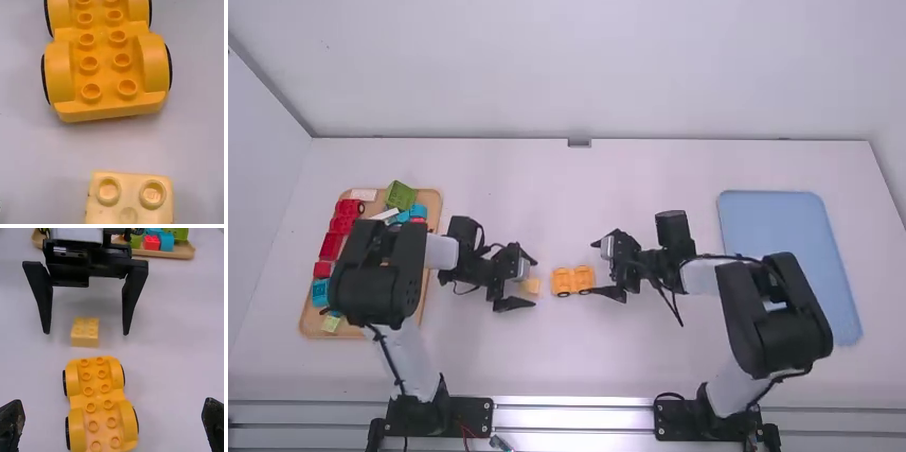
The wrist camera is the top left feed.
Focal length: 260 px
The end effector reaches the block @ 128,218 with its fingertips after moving zero centimetres to the right, zero centimetres down and one centimetre back.
